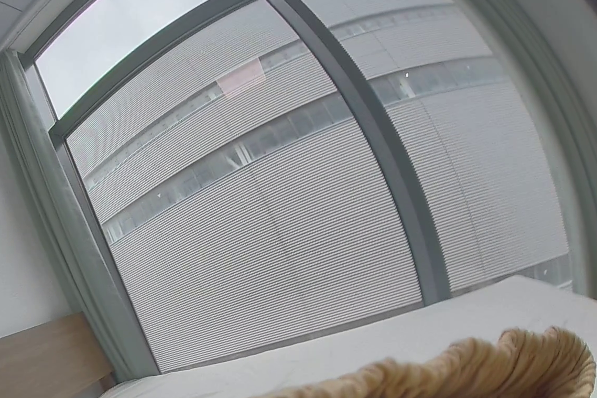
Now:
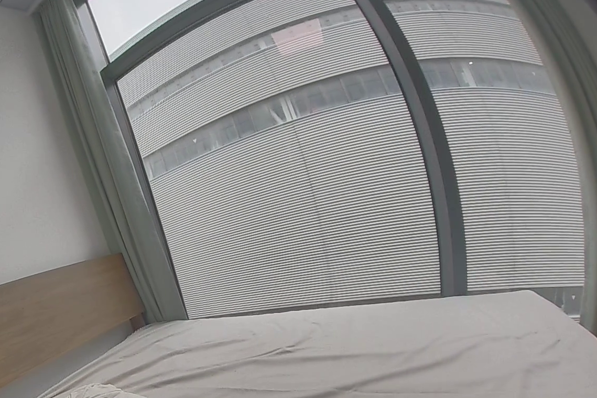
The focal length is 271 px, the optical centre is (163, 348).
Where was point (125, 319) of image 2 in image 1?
[93, 381]
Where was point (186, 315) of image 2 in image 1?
[157, 370]
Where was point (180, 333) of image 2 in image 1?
[149, 391]
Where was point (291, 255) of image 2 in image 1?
[257, 292]
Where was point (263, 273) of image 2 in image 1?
[231, 315]
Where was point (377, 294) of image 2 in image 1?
[356, 317]
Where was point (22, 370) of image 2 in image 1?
out of view
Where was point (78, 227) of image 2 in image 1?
[35, 289]
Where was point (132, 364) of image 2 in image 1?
out of view
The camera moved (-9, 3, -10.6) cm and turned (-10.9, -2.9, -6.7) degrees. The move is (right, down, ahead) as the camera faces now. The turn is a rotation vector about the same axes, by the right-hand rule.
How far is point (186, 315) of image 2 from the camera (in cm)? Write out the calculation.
In image 1: (157, 370)
Lens distortion: small
Without the rotation = (157, 370) rotated by (10.9, 2.9, 6.7) degrees = (171, 318)
Parallax in x = 171 − 186 = -15 px
Pixels from centre = 171 − 163 = 8 px
Depth = (focal length × move right − pixels from centre × move ahead) ÷ parallax = (271 × (-9) − 8 × (-10.6)) ÷ (-15) = (-2439 − (-84.8)) ÷ (-15) = -2354.2 ÷ (-15) = 156.9 cm
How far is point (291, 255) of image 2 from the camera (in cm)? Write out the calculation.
In image 1: (257, 292)
Lens distortion: too large to triangulate
Depth ≈ 118.9 cm
